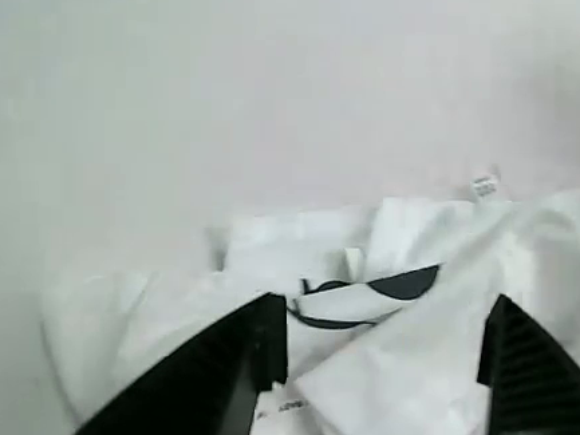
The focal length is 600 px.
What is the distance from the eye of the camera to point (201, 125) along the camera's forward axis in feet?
1.280

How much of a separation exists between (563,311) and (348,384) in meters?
0.119

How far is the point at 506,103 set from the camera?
1.121ft

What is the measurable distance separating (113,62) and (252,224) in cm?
15.7

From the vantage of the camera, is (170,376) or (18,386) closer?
(170,376)

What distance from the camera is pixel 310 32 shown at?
385 millimetres

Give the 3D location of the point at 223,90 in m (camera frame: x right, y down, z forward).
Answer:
(-0.043, -0.082, 0.392)

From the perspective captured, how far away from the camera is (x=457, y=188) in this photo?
0.338 metres

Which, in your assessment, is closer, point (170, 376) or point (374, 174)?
point (170, 376)

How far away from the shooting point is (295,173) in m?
0.365

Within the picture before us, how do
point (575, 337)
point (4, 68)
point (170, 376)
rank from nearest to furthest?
point (170, 376), point (575, 337), point (4, 68)

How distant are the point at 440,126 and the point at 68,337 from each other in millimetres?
258

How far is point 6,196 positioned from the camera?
41.6cm

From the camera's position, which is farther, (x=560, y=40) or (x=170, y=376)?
(x=560, y=40)

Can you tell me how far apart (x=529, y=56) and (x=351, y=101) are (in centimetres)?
10.5

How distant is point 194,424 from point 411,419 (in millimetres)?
246

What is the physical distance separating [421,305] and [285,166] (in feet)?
0.381

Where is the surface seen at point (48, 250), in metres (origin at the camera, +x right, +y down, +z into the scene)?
(-0.155, 0.022, 0.397)

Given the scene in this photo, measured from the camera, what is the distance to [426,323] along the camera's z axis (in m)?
0.324

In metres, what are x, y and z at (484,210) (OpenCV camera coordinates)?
(0.108, -0.004, 0.331)

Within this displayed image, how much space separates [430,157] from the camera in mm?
346

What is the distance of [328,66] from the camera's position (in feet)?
1.234

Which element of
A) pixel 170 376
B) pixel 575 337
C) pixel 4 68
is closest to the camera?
pixel 170 376
